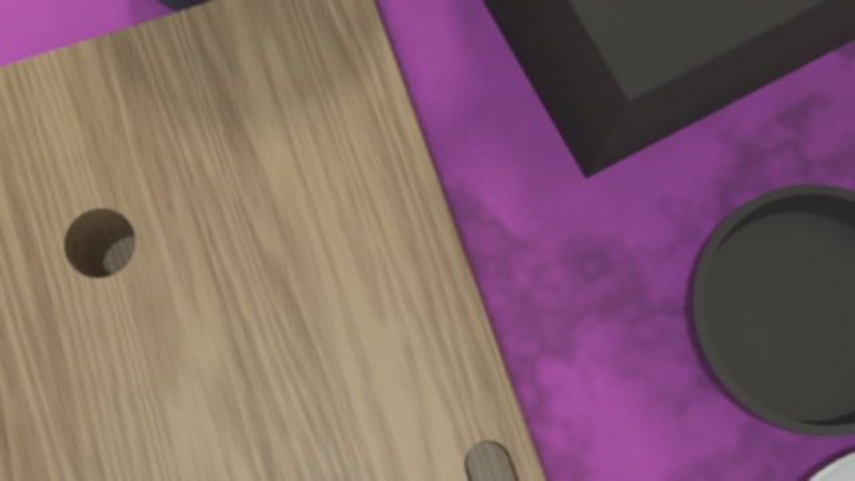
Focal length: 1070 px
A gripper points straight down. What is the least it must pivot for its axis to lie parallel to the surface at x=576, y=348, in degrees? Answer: 90 deg.
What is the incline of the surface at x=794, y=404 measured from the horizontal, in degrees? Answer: 0 deg.
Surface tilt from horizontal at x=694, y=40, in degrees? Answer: 0 deg.
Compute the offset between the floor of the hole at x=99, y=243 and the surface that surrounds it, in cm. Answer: 3.3 centimetres.
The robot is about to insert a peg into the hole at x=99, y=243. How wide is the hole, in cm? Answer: 1.8 centimetres.
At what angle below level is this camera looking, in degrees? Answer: 78 deg.
